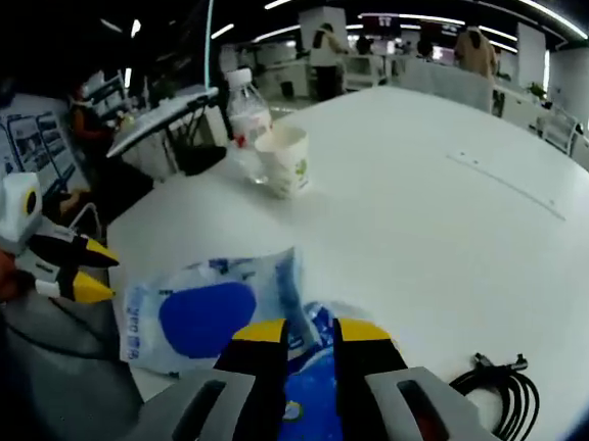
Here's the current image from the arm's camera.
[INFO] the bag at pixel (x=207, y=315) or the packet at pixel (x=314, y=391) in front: the packet
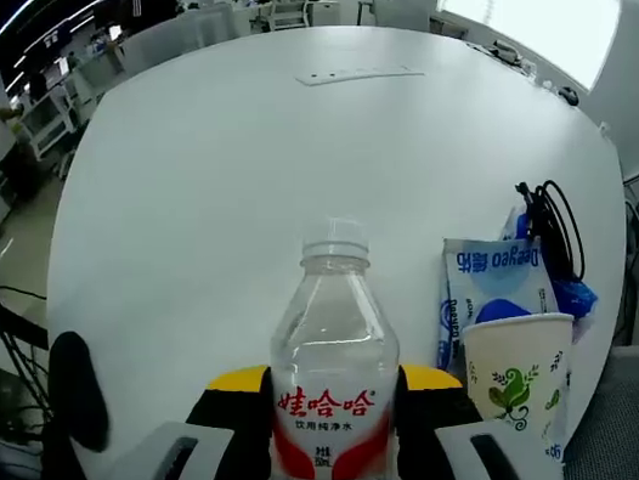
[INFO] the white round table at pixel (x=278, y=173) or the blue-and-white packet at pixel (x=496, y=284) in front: the blue-and-white packet
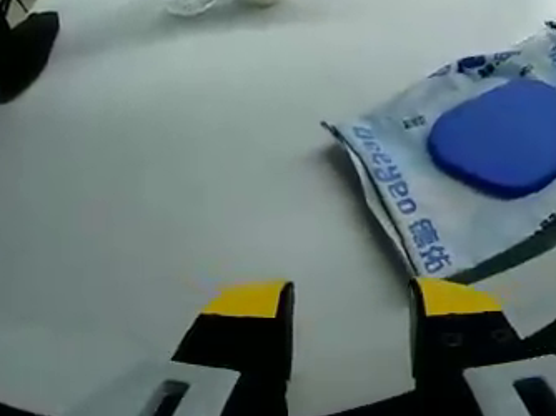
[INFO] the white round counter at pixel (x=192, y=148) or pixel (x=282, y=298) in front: pixel (x=282, y=298)
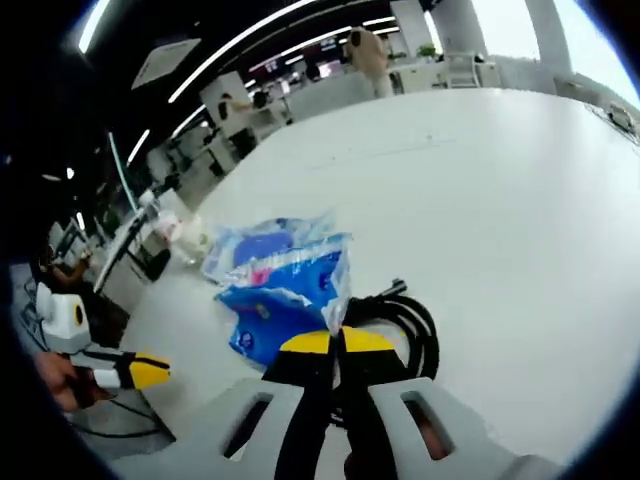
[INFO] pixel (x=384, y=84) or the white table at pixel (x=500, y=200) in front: the white table at pixel (x=500, y=200)
